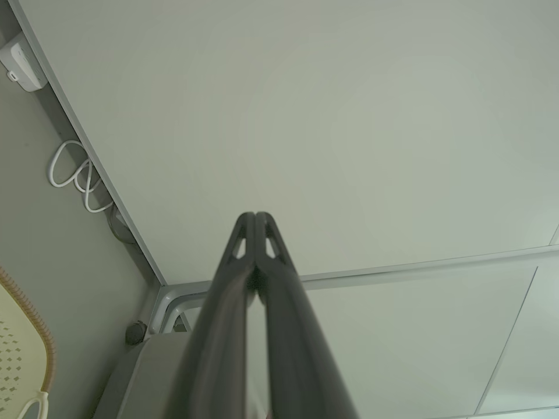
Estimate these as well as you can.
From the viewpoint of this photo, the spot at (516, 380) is 1.317 meters away.
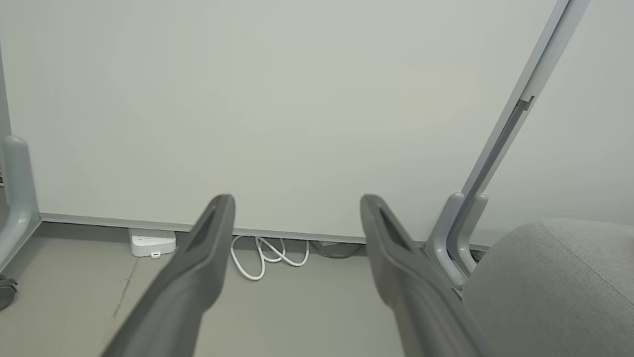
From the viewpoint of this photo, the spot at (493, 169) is 0.842 meters away.
